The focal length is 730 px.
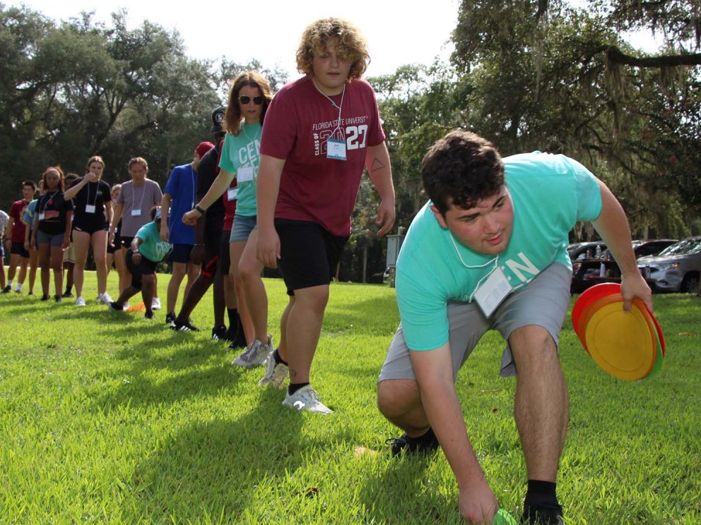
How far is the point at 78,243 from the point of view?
421 inches

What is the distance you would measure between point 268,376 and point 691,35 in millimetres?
15126

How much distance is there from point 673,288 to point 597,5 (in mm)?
8094

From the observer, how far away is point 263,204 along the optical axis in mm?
4133

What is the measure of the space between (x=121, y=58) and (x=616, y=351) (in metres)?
45.7

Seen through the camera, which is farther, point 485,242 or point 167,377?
point 167,377

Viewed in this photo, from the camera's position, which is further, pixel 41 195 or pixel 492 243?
pixel 41 195

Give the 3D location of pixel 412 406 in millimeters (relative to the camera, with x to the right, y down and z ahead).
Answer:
(262, 613, 3093)

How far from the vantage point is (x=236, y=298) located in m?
7.12

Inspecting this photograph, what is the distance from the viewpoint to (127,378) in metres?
4.90

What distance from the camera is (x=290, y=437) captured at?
349 centimetres

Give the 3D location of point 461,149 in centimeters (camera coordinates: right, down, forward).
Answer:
(38, -39, 248)

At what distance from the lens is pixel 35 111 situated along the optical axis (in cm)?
4220

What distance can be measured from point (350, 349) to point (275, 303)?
234 inches

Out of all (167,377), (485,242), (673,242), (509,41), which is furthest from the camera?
(673,242)

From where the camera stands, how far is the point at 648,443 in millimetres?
3600

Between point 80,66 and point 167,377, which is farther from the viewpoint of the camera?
point 80,66

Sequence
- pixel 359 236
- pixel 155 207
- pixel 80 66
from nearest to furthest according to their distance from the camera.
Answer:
1. pixel 155 207
2. pixel 80 66
3. pixel 359 236

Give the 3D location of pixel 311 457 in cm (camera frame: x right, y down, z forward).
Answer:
(-17, 85, 318)

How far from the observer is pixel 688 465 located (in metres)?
3.25

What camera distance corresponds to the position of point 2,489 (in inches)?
103

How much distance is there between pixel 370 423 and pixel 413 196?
141 ft

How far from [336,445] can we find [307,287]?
1.14 metres
